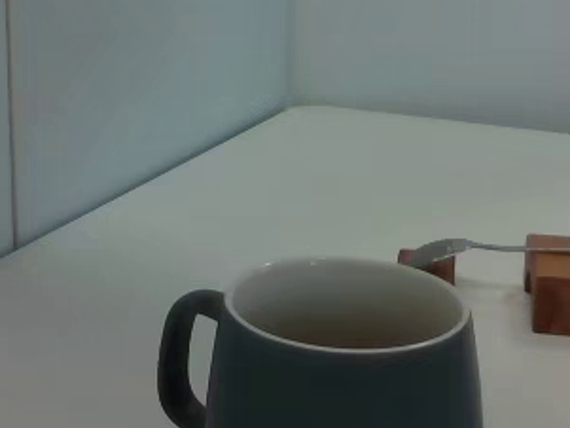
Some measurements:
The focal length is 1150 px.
distance camera the surface at (336, 243)
I need it in inches. Return JSON. -> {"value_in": 26.8}
Depth to the surface at (440, 31), please. I need it in inches. Return JSON. -> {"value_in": 37.4}
Would you say the surface at (279, 33) is behind the surface at (413, 214), depth-wise, from the camera's view? Return JSON. -> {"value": true}
What's the depth of the surface at (267, 190) in this frame? I need it in inches. Return JSON. -> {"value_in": 30.5}
Distance of the surface at (525, 230) from camera < 62 inches? Return JSON. -> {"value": true}
camera to the surface at (122, 80) distance pls
I need it in inches. Return JSON. -> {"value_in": 28.9}
Straight-line distance, the surface at (336, 243) to the surface at (122, 80)? I need it in inches. Return JSON. -> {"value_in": 7.0}
